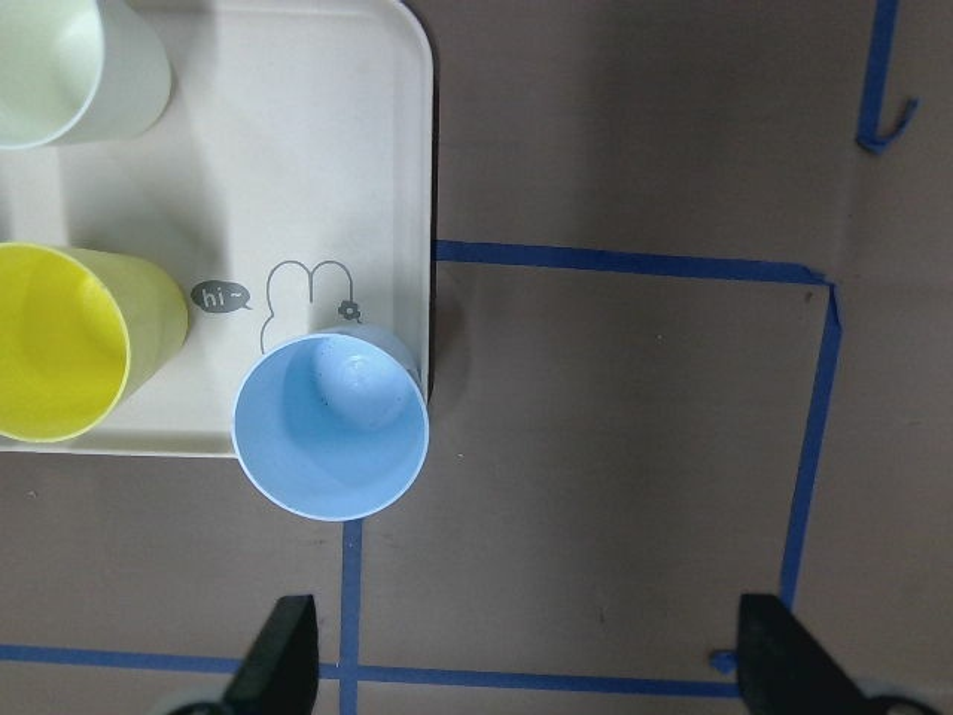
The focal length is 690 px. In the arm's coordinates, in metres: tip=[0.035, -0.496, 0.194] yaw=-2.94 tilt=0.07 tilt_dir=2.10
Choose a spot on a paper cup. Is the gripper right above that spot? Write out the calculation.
Paper cup: at (94, 321)
Where the gripper would land: (497, 402)
Gap right in the picture ≈ -0.193 m
Gap up in the picture ≈ 0.050 m
Picture right, in the arm's axes = (cos(yaw), sin(yaw)) = (cos(-2.94), sin(-2.94)) = (-0.980, -0.200)
Picture up, in the arm's axes = (-sin(yaw), cos(yaw)) = (0.200, -0.980)
Move = gap right × picture right + gap up × picture up = -0.193 × (-0.980, -0.200) + 0.050 × (0.200, -0.980) = (0.199, -0.010) m
Goal = tip + move = (0.035, -0.496) + (0.199, -0.010) = (0.234, -0.506) m
Distance to move = √(0.199² + (-0.010)²) = 0.199 m
Lined up (within 0.02 m)? 0.199 ≥ 0.02, so no
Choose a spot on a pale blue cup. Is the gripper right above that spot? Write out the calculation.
Pale blue cup: at (332, 425)
Where the gripper would land: (497, 402)
Gap right in the picture ≈ -0.083 m
Gap up in the picture ≈ -0.006 m
Picture right, in the arm's axes = (cos(yaw), sin(yaw)) = (cos(-2.94), sin(-2.94)) = (-0.980, -0.200)
Picture up, in the arm's axes = (-sin(yaw), cos(yaw)) = (0.200, -0.980)
Move = gap right × picture right + gap up × picture up = -0.083 × (-0.980, -0.200) + (-0.006) × (0.200, -0.980) = (0.080, 0.022) m
Goal = tip + move = (0.035, -0.496) + (0.080, 0.022) = (0.115, -0.474) m
Distance to move = √(0.080² + 0.022²) = 0.083 m
Lined up (within 0.02 m)? 0.083 ≥ 0.02, so no
